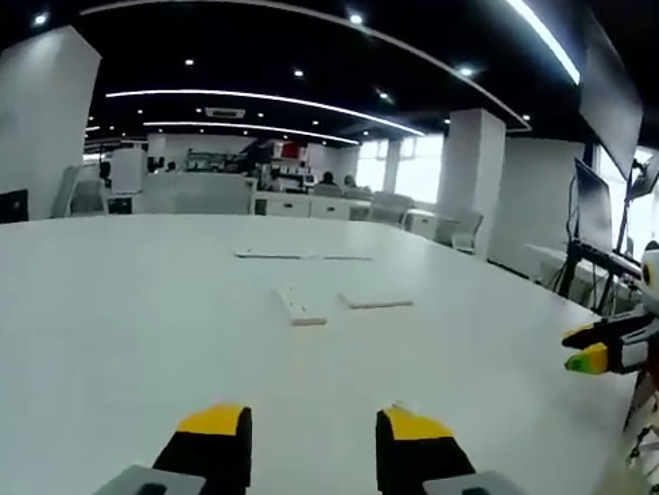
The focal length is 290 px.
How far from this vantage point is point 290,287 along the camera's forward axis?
39.6 cm

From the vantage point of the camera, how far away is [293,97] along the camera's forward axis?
4686mm

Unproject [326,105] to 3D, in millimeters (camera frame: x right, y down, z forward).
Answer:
(-8, -2700, 4967)

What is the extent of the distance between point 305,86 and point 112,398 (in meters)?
5.184

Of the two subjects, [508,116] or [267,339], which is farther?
[508,116]

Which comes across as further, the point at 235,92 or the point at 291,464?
the point at 235,92

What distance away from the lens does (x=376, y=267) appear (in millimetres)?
560

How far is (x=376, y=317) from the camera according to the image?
1.100ft

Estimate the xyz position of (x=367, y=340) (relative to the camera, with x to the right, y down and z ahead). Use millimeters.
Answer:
(39, 94, 278)

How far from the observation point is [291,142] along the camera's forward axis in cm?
593.4

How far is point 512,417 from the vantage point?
0.168 meters

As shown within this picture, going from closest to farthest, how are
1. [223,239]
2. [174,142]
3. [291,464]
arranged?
[291,464]
[223,239]
[174,142]

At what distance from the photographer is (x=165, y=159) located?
5.282 metres

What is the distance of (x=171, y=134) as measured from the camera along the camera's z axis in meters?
5.234

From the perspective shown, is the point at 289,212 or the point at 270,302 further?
the point at 289,212

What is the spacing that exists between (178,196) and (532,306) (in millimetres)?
1427

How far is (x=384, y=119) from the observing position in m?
5.364

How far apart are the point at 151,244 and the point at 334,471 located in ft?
1.860

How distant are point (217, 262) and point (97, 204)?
2097 millimetres

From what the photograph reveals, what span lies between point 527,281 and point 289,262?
2.140ft

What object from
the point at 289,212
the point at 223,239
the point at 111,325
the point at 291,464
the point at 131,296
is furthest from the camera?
the point at 289,212

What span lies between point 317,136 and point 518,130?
4176 mm

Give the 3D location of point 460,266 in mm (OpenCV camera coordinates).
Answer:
(346, 44, 697)
